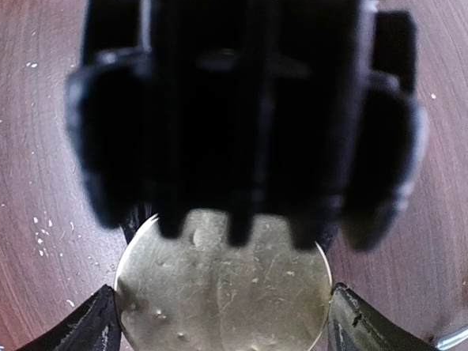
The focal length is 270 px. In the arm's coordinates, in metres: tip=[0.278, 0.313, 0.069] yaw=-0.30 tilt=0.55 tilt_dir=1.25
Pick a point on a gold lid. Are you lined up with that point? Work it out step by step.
Gold lid: at (196, 293)
Where the gripper would land: (223, 303)
Error right in the image ≈ -0.009 m
Error up in the image ≈ 0.007 m
Image right, in the arm's axes = (cos(yaw), sin(yaw)) = (cos(-0.30), sin(-0.30)) = (0.955, -0.296)
Image up, in the arm's axes = (-sin(yaw), cos(yaw)) = (0.296, 0.955)
Move = error right × image right + error up × image up = -0.009 × (0.955, -0.296) + 0.007 × (0.296, 0.955) = (-0.007, 0.009) m
Goal = tip + move = (0.278, 0.313) + (-0.007, 0.009) = (0.271, 0.322) m
Length of the move = √((-0.007)² + 0.009²) = 0.011 m
Lined up (within 0.02 m)? 0.011 < 0.02, so yes
